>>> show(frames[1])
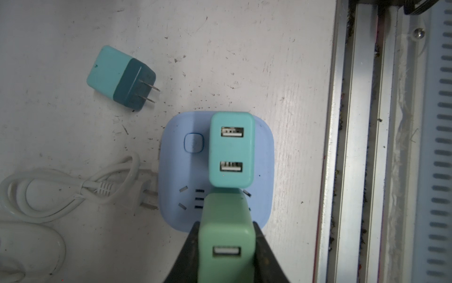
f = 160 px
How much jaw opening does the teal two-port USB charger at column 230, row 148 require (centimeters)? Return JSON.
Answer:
{"result_cm": 3}
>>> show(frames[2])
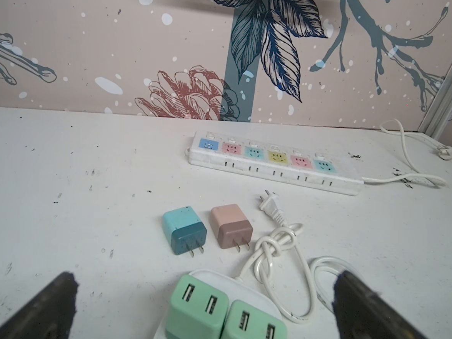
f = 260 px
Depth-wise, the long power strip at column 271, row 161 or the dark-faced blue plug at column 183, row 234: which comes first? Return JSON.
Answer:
{"result": "dark-faced blue plug"}
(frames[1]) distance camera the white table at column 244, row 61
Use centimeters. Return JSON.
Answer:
{"result_cm": 17}
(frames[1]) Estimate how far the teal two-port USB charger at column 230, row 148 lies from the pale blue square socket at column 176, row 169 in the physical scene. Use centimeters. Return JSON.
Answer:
{"result_cm": 6}
